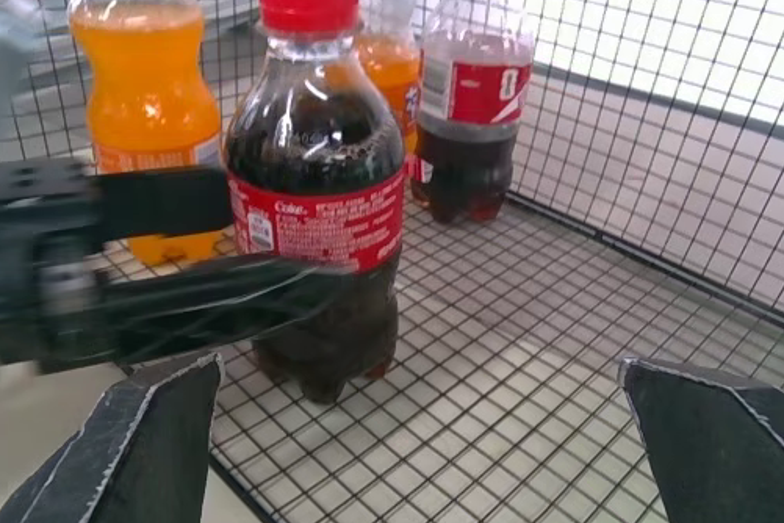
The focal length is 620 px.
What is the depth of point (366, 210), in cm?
21.7
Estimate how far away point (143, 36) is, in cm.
26.8
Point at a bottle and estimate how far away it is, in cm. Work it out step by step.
Position in the image: (135, 16)
Edge pixels: (88, 57), (202, 37)
Apparent span = √((202 − 88)² + (57 − 37)²) = 116 px
True span ≈ 5.2 cm
Distance from the camera = focal length × true span / apparent span = 620 × 5.2 / 116 = 27.8 cm
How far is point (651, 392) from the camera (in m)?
0.097
